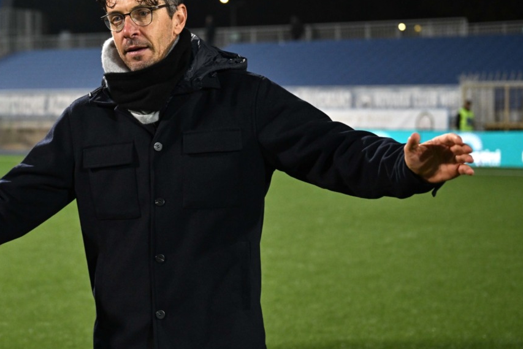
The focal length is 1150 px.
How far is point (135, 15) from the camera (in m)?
2.535
